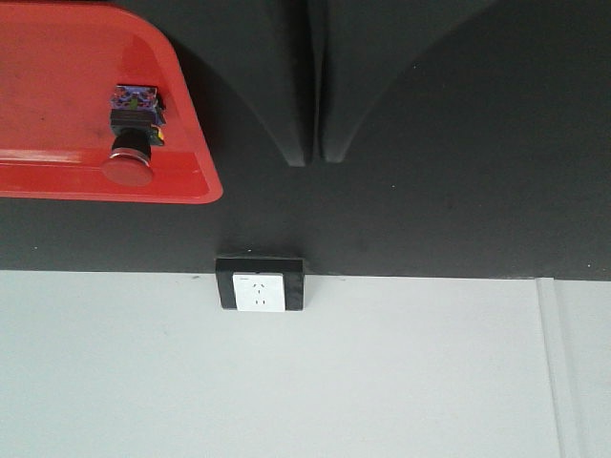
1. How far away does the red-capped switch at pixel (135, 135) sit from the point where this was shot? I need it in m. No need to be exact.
It's roughly 0.37 m from the lens.
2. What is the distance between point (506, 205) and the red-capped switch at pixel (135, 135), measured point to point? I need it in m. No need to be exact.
Roughly 0.44 m in a straight line.
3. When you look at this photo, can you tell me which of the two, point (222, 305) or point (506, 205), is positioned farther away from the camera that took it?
Point (222, 305) is further.
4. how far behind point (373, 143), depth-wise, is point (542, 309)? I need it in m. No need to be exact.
0.38 m behind.
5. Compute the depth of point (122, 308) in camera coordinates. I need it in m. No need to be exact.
Its depth is about 0.86 m.
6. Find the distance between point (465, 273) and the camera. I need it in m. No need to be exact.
The depth is 0.84 m.
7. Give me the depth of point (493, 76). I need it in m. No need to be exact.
Approximately 0.37 m.
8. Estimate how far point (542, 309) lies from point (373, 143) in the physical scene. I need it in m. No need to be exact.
Close to 0.56 m.
